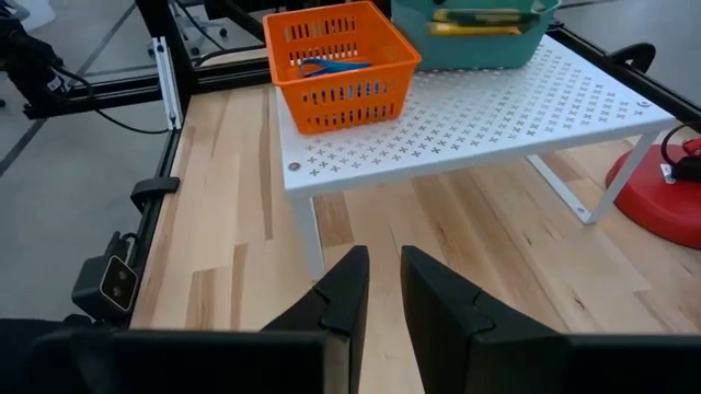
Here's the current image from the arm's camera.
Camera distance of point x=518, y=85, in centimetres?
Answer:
34.0 centimetres
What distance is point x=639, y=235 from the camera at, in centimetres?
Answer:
37.1 centimetres
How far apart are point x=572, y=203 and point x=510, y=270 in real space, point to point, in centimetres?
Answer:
12.9 centimetres
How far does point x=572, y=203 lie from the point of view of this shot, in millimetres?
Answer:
408 millimetres
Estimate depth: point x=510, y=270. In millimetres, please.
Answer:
355 millimetres
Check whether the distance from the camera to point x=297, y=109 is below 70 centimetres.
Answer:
Yep
